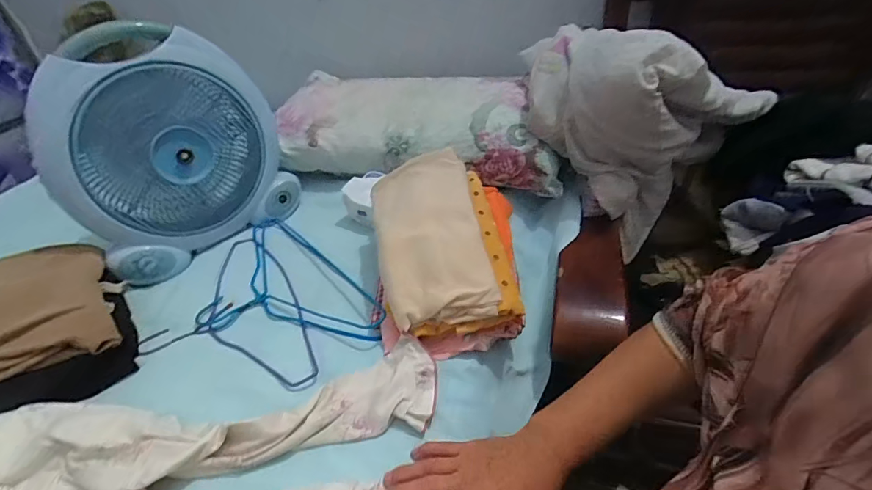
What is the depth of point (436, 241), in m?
0.578
